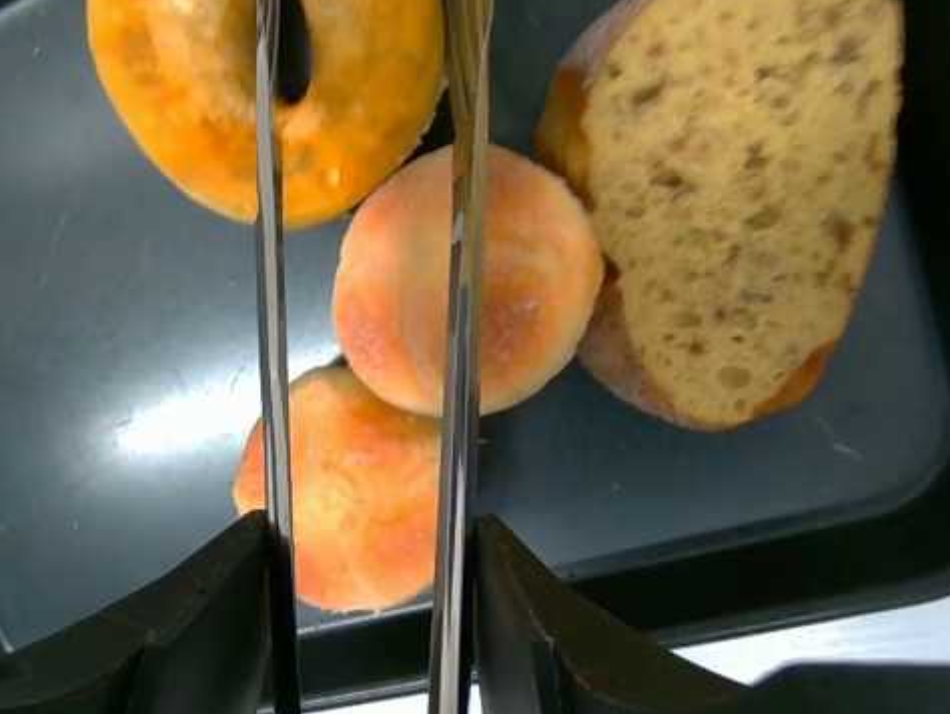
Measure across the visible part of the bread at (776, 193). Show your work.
Physical span: about 6.7 cm
Edge pixels: (578, 193), (884, 193)
Apparent span = 884 - 578 = 306 px
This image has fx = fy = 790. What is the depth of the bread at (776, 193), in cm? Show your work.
Depth = focal length * physical span / apparent span = 790 * 6.7 / 306 = 17.3 cm
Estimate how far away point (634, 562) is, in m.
0.23
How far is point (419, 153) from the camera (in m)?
0.21
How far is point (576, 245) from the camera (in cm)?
17.3
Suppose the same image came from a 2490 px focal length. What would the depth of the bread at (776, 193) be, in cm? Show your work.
Depth = focal length * physical span / apparent span = 2490 * 6.7 / 306 = 54.5 cm
